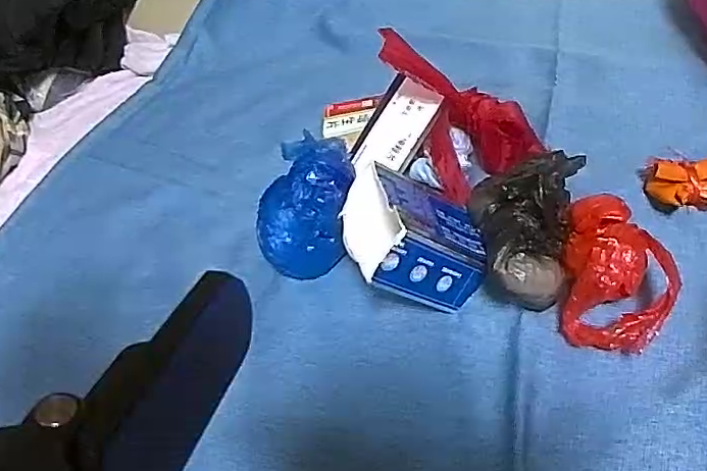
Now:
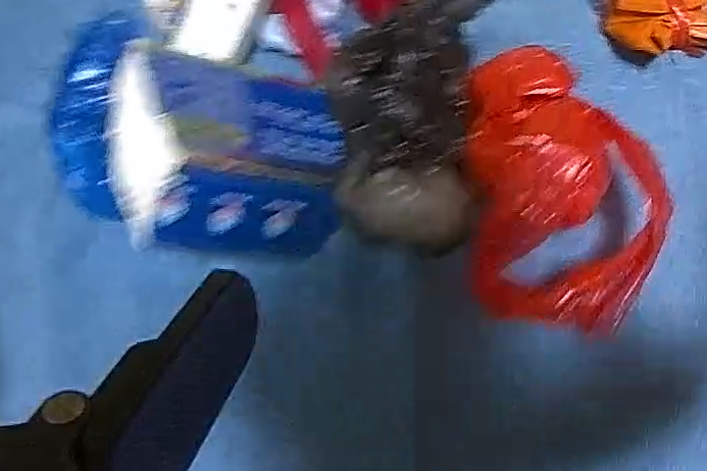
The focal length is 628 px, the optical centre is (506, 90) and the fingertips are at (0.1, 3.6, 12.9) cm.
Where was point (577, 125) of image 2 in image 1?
[632, 237]
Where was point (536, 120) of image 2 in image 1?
[608, 232]
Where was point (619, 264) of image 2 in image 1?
[648, 315]
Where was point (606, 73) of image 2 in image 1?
[645, 216]
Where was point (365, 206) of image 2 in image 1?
[509, 274]
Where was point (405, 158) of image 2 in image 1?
[531, 249]
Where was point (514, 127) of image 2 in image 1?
[596, 236]
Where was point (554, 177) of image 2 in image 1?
[618, 261]
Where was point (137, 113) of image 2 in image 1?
[371, 204]
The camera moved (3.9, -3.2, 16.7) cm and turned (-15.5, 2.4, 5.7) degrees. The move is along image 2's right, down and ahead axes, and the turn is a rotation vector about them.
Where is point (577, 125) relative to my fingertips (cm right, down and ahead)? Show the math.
In image 1: (632, 237)
Lens distortion: too large to triangulate
Depth: about 21.1 cm
Right of the camera = (x - centre x) * depth / focal length = (577 - 506) * 21.1 / 628 = 2.4 cm
Down from the camera = (y - centre y) * depth / focal length = (125 - 90) * 21.1 / 628 = 1.2 cm
From the fingertips = (right, down, depth) - fingertips = (2.4, 1.2, 21.1) - (0.1, 3.6, 12.9) = (2.3, -2.4, 8.2) cm
Is that point where the fingertips would close? no
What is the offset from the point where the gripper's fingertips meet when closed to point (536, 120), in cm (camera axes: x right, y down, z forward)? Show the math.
In image 1: (608, 232)
Lens distortion: too large to triangulate
Depth: about 21.4 cm
Right of the camera = (x - centre x) * depth / focal length = (536 - 506) * 21.4 / 628 = 1.0 cm
Down from the camera = (y - centre y) * depth / focal length = (120 - 90) * 21.4 / 628 = 1.0 cm
From the fingertips = (right, down, depth) - fingertips = (1.0, 1.0, 21.4) - (0.1, 3.6, 12.9) = (0.9, -2.6, 8.5) cm
Is that point where the fingertips would close? no
